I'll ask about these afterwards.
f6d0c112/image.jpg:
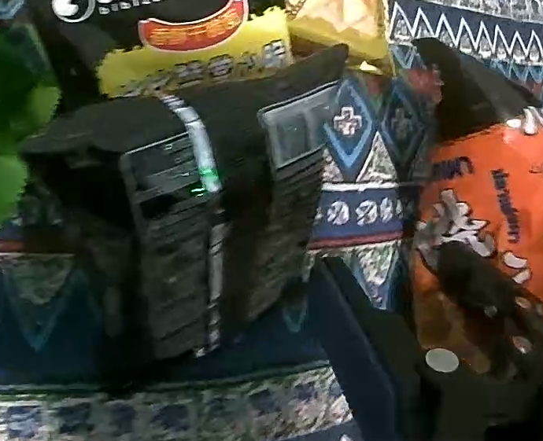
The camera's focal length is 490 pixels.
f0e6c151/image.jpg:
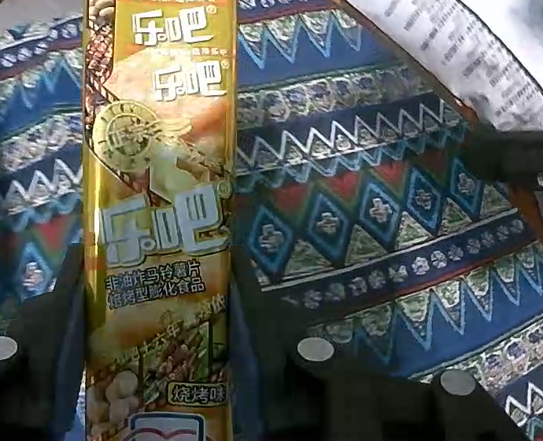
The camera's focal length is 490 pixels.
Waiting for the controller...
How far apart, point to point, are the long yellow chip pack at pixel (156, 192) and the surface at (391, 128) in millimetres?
226
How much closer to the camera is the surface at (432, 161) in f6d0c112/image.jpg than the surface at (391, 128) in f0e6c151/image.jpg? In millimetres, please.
115
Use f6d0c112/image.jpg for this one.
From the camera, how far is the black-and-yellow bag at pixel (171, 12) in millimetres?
121
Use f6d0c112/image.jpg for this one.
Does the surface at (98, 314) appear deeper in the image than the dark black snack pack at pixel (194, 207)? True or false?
True
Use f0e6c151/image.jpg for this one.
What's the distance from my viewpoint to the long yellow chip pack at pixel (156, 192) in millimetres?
105
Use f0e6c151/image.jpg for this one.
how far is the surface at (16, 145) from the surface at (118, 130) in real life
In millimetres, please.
199
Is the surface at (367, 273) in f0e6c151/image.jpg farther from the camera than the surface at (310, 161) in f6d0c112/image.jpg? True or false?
True
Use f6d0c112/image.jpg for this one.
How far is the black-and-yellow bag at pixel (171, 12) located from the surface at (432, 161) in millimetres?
116
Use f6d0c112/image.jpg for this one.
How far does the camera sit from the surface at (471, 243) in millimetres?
179
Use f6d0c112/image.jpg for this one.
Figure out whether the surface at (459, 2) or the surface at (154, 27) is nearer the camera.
surface at (154, 27)
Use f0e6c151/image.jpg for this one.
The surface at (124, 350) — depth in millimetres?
102
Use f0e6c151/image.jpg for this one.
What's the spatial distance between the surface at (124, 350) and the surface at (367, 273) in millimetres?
185
